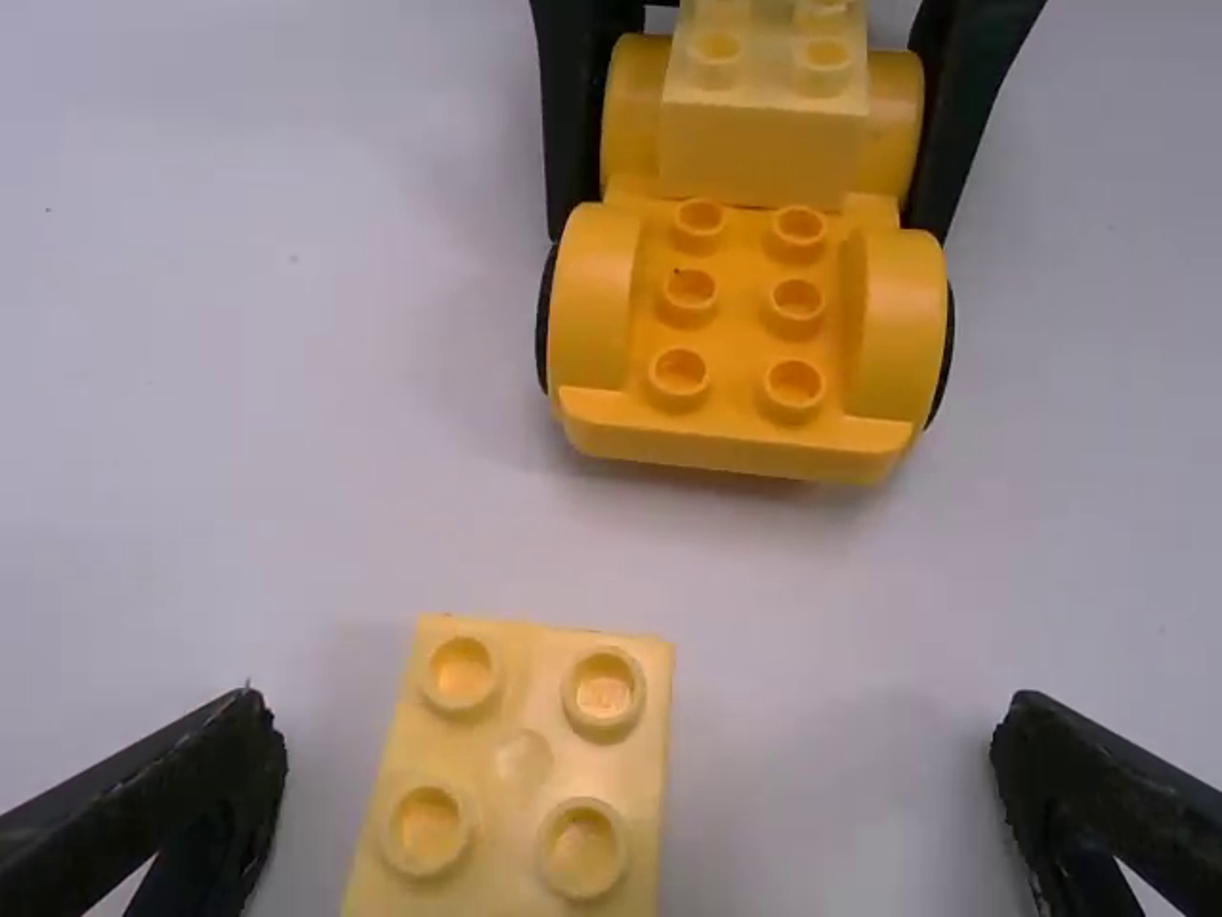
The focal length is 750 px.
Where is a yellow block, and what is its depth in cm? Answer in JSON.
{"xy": [520, 788], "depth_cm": 8.1}
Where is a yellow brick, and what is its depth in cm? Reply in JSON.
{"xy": [766, 90], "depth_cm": 11.4}
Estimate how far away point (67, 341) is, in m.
0.141
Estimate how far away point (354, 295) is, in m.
0.147
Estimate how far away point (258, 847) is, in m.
0.094
